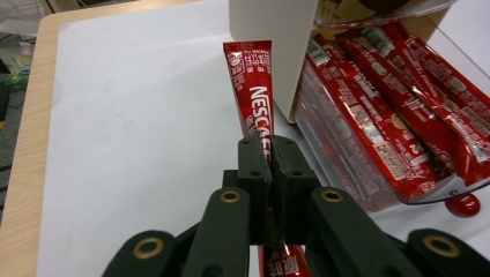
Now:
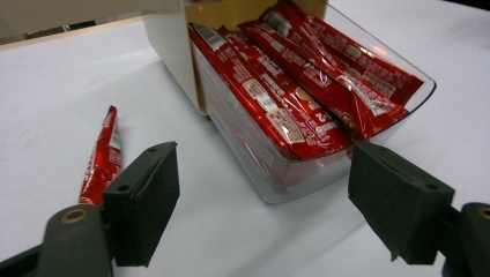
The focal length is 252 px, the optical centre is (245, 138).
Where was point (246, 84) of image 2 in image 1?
[352, 110]
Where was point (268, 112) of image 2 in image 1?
[375, 144]
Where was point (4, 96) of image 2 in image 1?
[95, 72]
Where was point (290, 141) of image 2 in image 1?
[396, 178]
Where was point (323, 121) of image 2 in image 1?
[416, 153]
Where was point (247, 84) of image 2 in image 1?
[353, 111]
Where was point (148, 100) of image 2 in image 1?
[228, 94]
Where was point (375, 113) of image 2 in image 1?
[478, 159]
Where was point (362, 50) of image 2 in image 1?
[467, 84]
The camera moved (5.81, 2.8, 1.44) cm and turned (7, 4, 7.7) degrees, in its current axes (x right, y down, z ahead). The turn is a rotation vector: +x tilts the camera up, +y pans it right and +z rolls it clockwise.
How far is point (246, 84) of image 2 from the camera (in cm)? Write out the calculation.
Match in image 1: (352, 110)
Lens distortion: small
With the camera's turn undone = (352, 110) rotated by (-7, -4, -7.7) degrees = (328, 129)
Parallax in x = 328 - 246 = 82 px
Pixels from centre = 328 - 245 = 83 px
Depth = (focal length * move right - pixels from centre * move ahead) / parallax = (252 * 5.81 - 83 * 1.44) / 82 = (1464.12 - 119.52) / 82 = 1344.6 / 82 = 16.4 cm
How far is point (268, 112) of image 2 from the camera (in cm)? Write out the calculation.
Match in image 1: (375, 144)
Lens distortion: small
With the camera's turn undone = (375, 144) rotated by (-7, -4, -7.7) degrees = (356, 158)
Parallax in x = 356 - 268 = 88 px
Pixels from centre = 356 - 245 = 111 px
Depth = (focal length * move right - pixels from centre * move ahead) / parallax = (252 * 5.81 - 111 * 1.44) / 88 = (1464.12 - 159.84) / 88 = 1304.28 / 88 = 14.8 cm
